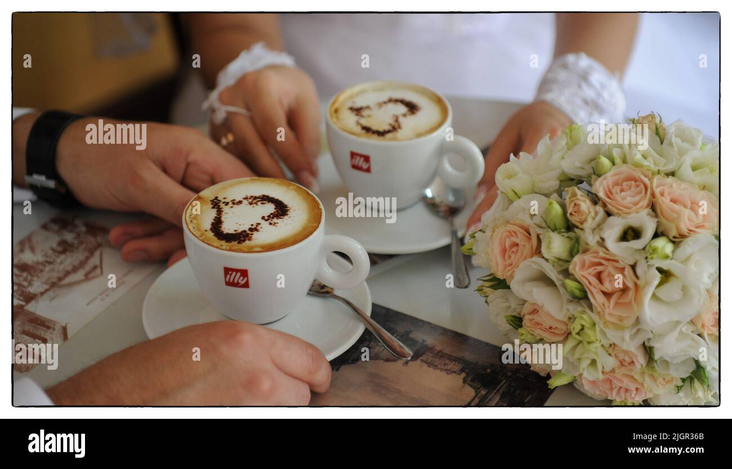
**Would you say the second white coffee cup at (402, 158) is wider than 6.8 inches?**
No

**Grasp planning: width of the white coffee cup at (271, 273) (inches)?**
Close to 3.7 inches.

**What's the range from the camera to the black wristwatch at (47, 158) (inches)?**
Close to 29.8 inches.

**Which is the far one, the white coffee cup at (271, 273) or the second white coffee cup at (402, 158)?**
The second white coffee cup is deeper.

**Could you tell me how long the white saucer at (302, 322) is in the real world (inches)?**
Probably 6.4 inches.

